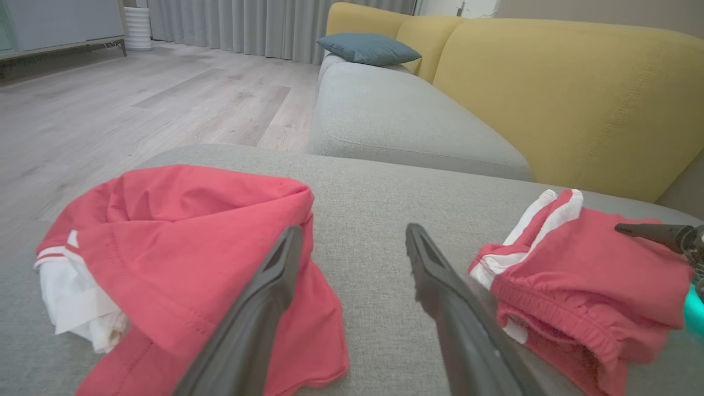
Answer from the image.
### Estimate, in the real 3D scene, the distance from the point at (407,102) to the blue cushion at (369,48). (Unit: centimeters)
89.0 cm

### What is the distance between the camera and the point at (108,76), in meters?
1.699 m

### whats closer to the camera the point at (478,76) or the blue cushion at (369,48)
the point at (478,76)

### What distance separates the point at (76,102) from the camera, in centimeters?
129.6 cm

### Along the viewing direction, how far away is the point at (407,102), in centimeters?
80.5 cm

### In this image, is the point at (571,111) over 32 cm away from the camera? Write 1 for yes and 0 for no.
1

